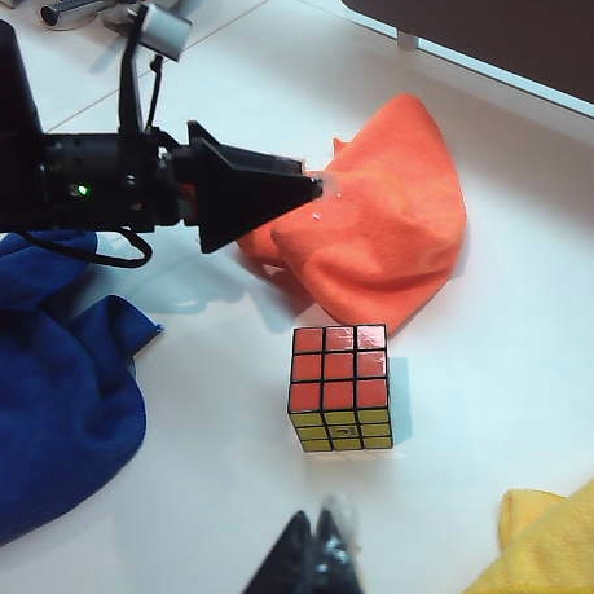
(1) Does the rag seen at <377, 232> fit in 20 centimetres of space side to side? Reply YES or NO.
Solution: YES.
